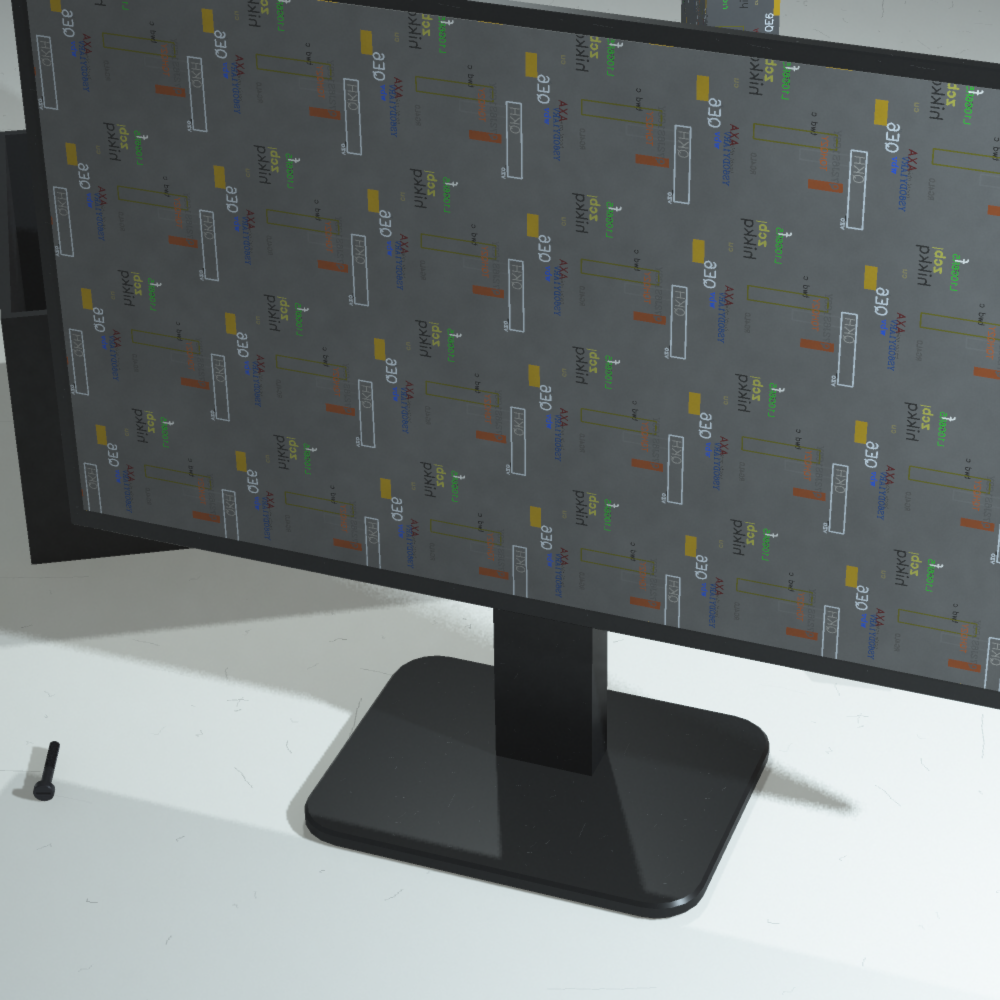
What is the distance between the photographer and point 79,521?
1512mm

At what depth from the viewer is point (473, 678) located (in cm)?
156.5

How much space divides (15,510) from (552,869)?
1.620 ft

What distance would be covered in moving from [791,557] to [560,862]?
0.676 ft

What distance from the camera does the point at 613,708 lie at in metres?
1.539

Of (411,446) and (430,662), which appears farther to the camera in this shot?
(430,662)

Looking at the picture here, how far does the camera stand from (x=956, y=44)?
2.341 meters

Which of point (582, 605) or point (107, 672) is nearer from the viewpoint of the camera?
point (582, 605)

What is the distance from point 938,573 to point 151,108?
0.444m

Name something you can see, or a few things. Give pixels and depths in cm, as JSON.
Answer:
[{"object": "monitor", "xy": [538, 377], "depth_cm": 135.6}]

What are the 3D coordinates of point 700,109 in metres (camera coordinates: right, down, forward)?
(0.090, -0.176, 1.250)

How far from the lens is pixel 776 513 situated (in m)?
1.347

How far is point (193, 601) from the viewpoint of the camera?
5.419 ft

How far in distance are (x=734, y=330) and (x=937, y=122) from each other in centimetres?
14.8

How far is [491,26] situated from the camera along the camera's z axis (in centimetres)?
126.6

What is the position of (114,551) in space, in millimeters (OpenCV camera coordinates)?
(-235, 31, 1693)

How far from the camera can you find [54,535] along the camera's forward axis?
1680 mm
